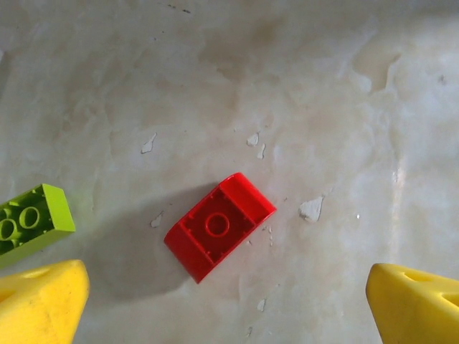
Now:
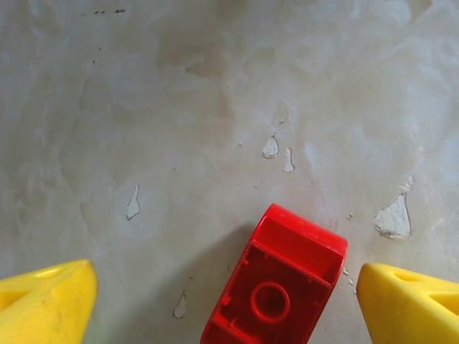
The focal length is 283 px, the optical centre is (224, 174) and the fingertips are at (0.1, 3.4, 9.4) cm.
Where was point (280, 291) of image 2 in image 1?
[225, 220]
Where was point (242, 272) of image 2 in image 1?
[206, 202]
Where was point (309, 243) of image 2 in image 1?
[253, 199]
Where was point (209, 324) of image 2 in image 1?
[176, 225]
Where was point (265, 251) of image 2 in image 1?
[225, 193]
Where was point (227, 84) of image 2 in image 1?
[241, 89]
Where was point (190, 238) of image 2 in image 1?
[179, 179]
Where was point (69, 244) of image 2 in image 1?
[93, 155]
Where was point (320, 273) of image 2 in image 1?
[252, 217]
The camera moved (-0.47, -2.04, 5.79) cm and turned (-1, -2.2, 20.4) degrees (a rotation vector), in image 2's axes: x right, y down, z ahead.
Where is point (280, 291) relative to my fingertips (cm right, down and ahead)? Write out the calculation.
Match in image 1: (225, 220)
Lens distortion: small
Without the rotation = (225, 220) rotated by (1, 2.2, -20.4) degrees = (251, 210)
Parallax in y = 210 - 291 = -81 px
Pixels from centre = 210 - 174 = 36 px
Depth = (focal length · move down - pixels from centre · move ahead) / parallax = (283 · (-2.04) - 36 · 5.79) / (-81) = (-577.32 - 208.44) / (-81) = -785.76 / (-81) = 9.7 cm
Right of the camera = (x - centre x) · depth / focal length = (280 - 224) · 9.7 / 283 = 1.9 cm
Down from the camera = (y - centre y) · depth / focal length = (291 - 174) · 9.7 / 283 = 4.0 cm
Offset = (right, down, depth) - fingertips = (1.9, 4.0, 9.7) - (0.1, 3.4, 9.4) = (1.8, 0.6, 0.3) cm
Between the fingers? yes
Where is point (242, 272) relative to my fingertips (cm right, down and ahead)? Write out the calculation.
Match in image 1: (206, 202)
Lens distortion: small
Without the rotation = (206, 202) rotated by (1, 2.2, -20.4) degrees = (227, 200)
Parallax in y = 200 - 272 = -72 px
Pixels from centre = 200 - 174 = 26 px
Depth = (focal length · move down - pixels from centre · move ahead) / parallax = (283 · (-2.04) - 26 · 5.79) / (-72) = (-577.32 - 150.54) / (-72) = -727.86 / (-72) = 10.1 cm
Right of the camera = (x - centre x) · depth / focal length = (242 - 224) · 10.1 / 283 = 0.6 cm
Down from the camera = (y - centre y) · depth / focal length = (272 - 174) · 10.1 / 283 = 3.5 cm
Offset = (right, down, depth) - fingertips = (0.6, 3.5, 10.1) - (0.1, 3.4, 9.4) = (0.5, 0.1, 0.7) cm
Between the fingers? maybe
